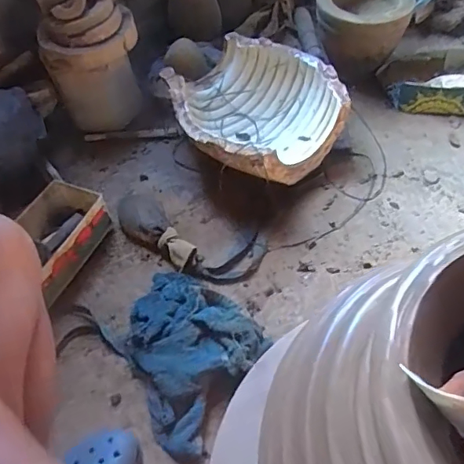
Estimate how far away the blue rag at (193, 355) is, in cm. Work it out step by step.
Endpoints: (99, 327), (201, 435)
Physical size ≈ 24.5 cm
Size in the image = √((201 - 99)² + (435 - 327)²) = 149 px
Focal length ≈ 500 px
Distance = focal length × physical size / size in the image = 500 × 24.5 / 149 = 82.2 cm
